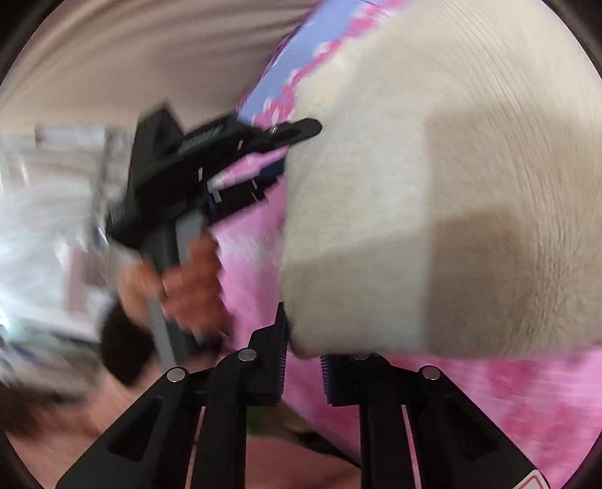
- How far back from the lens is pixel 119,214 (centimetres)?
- 14.6cm.
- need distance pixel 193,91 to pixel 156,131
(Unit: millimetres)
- 568mm.
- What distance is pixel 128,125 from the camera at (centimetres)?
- 51.5cm.
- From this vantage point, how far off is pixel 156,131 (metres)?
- 0.154m.
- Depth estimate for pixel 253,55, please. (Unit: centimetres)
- 44.7cm.
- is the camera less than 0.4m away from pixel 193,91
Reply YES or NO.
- NO.
